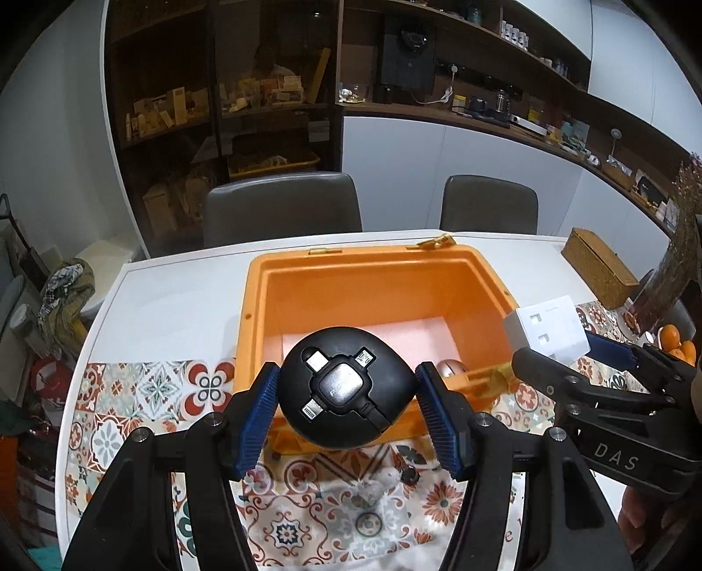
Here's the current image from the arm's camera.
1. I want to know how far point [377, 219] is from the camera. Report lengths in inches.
Approx. 40.3 inches
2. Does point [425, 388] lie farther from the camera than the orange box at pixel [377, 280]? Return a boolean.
False
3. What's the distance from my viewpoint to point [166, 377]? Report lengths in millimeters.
Approx. 329 millimeters
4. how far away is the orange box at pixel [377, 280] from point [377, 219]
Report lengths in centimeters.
Approx. 74.5 centimeters
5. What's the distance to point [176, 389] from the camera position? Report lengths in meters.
Approx. 0.320 meters
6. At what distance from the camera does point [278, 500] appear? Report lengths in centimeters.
Approx. 23.5 centimeters
